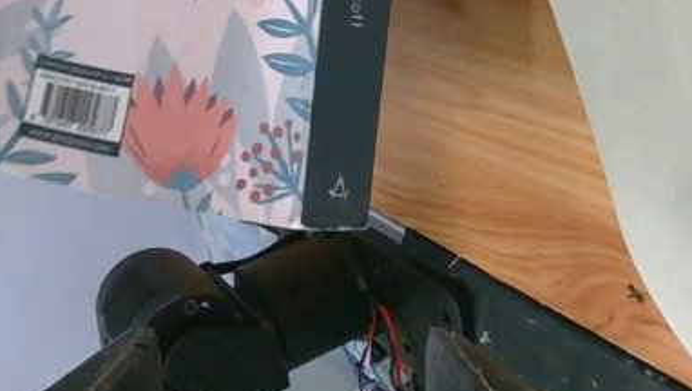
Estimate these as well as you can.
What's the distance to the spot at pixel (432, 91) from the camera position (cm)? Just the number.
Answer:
32.4
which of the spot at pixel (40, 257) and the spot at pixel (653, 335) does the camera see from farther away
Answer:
spot at pixel (40, 257)
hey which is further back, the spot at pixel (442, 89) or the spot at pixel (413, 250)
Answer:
spot at pixel (413, 250)
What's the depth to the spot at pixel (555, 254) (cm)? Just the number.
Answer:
29.0
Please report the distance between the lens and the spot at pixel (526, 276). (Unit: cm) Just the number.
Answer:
31.2
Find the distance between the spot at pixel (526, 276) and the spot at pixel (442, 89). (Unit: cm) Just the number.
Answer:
8.1
